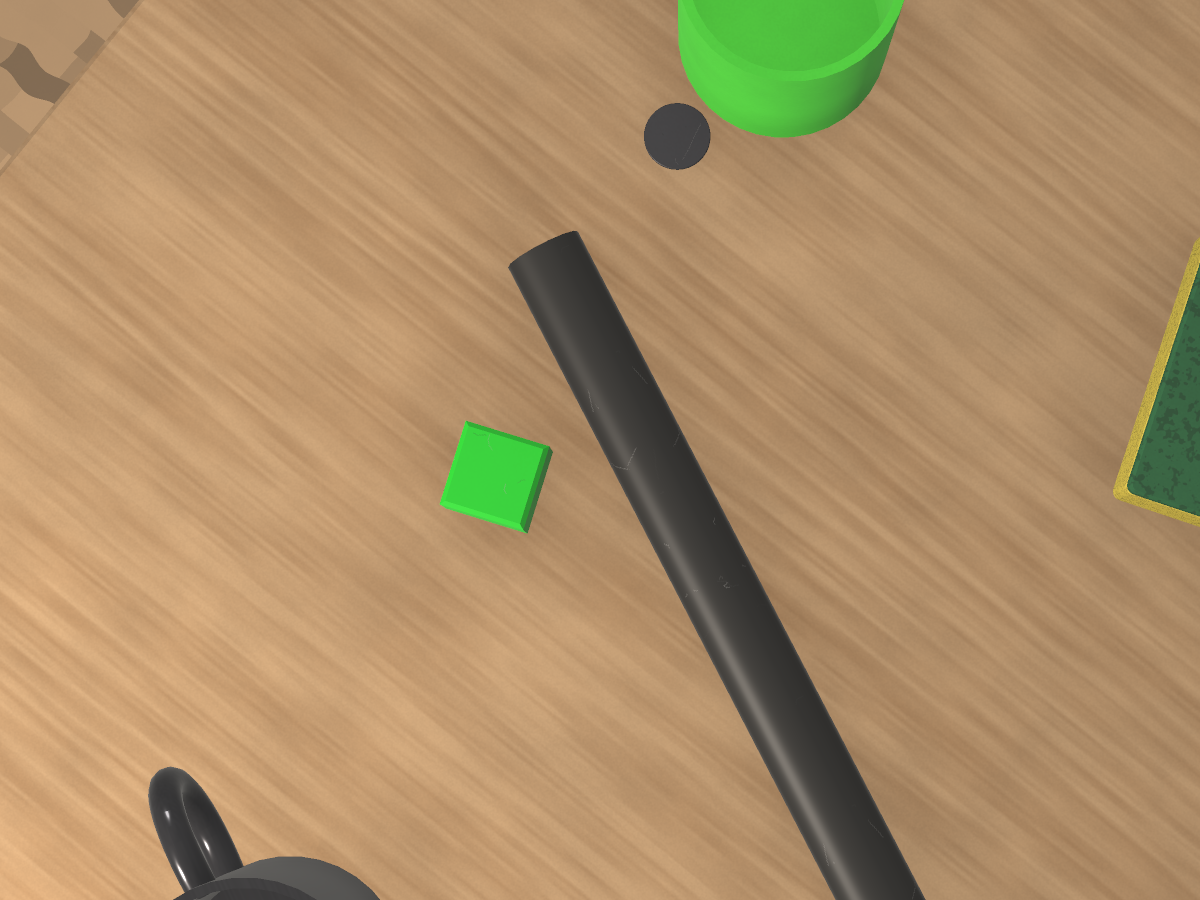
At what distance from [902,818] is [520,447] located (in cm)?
16.9

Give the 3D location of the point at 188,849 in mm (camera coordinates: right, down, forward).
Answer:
(-119, 116, 853)

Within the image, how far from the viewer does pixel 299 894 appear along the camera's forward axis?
2.753 feet

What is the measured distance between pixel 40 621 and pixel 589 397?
19.2cm

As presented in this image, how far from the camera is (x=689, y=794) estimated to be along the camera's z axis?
3.063 ft

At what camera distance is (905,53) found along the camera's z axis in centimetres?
94.9

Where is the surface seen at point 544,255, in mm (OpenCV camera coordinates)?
(-17, -61, 922)

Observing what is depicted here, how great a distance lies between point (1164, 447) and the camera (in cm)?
90.0

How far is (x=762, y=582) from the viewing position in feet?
3.08

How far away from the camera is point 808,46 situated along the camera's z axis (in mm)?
946

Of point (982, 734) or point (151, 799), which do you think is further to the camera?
point (982, 734)

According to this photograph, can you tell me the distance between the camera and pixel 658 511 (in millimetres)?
917

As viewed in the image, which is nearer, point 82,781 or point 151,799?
point 151,799

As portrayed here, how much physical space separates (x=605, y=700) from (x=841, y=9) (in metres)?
0.23

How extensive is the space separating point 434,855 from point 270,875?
0.299ft

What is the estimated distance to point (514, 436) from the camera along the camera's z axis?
917 millimetres

